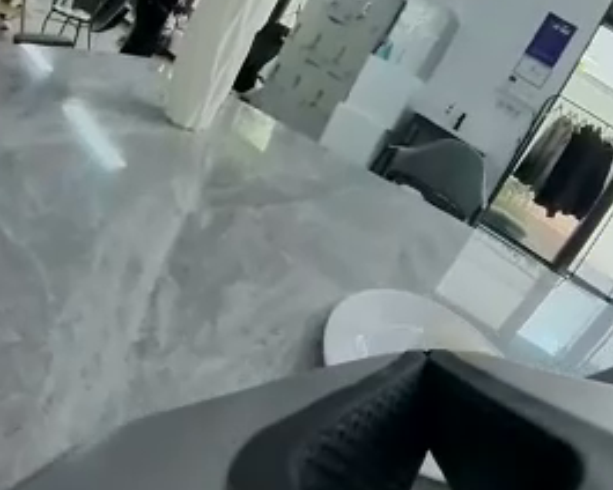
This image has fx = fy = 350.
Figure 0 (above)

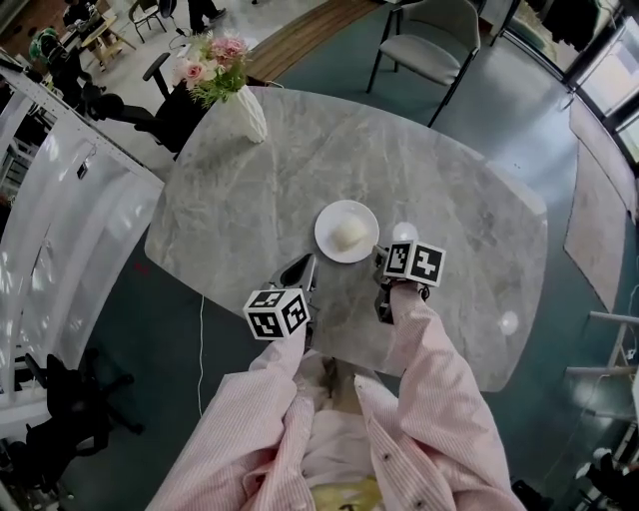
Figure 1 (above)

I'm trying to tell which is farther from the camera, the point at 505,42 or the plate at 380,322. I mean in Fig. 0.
The point at 505,42.
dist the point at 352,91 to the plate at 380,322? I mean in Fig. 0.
Approx. 2.93 meters.
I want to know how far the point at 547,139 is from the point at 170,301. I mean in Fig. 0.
Approx. 3.07 meters.
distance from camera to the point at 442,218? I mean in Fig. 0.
Approx. 0.53 meters.
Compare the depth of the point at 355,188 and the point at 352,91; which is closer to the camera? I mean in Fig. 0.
The point at 355,188.
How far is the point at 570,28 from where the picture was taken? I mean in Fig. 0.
Approx. 2.05 meters.
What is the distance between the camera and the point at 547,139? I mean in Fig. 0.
Approx. 2.33 meters.
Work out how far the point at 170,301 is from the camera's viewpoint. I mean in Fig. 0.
Approx. 0.20 meters.
